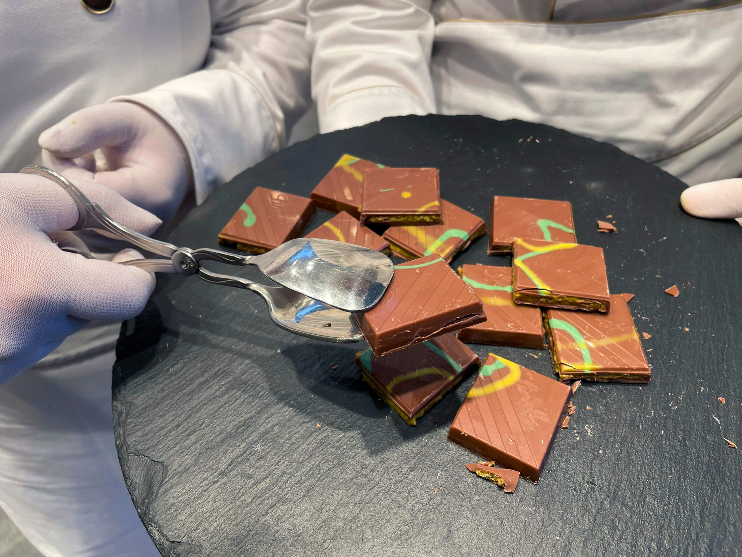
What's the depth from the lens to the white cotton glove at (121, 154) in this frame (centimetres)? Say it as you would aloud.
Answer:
thirty-six centimetres
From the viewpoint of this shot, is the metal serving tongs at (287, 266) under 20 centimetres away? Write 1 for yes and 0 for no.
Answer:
0
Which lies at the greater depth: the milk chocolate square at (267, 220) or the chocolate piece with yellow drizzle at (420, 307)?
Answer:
the milk chocolate square
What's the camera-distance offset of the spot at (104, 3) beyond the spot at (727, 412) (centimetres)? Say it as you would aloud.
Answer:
five centimetres
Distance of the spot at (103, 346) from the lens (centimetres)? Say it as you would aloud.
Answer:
thirty-six centimetres
